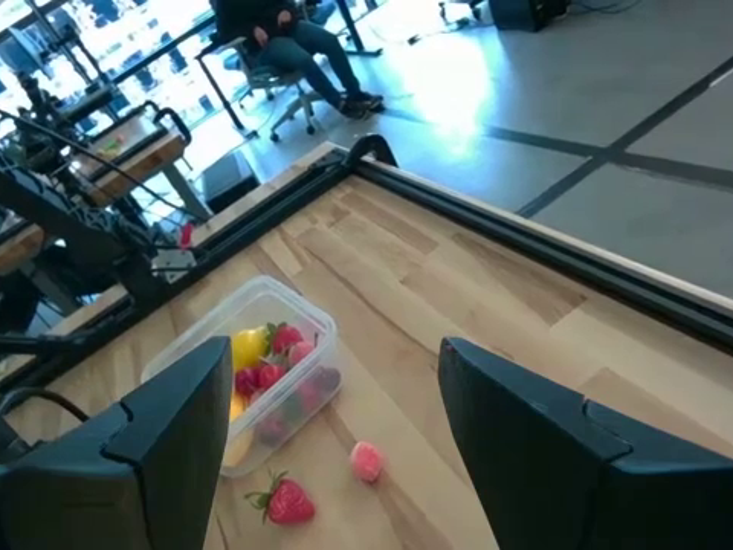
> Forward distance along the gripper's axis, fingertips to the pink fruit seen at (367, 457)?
20.0 cm
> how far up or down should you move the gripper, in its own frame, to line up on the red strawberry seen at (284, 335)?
down: 17.2 cm
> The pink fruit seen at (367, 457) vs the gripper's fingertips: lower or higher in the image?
lower
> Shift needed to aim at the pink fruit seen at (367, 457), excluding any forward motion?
right: 3.7 cm, down: 19.7 cm
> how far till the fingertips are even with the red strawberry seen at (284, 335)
34.6 cm
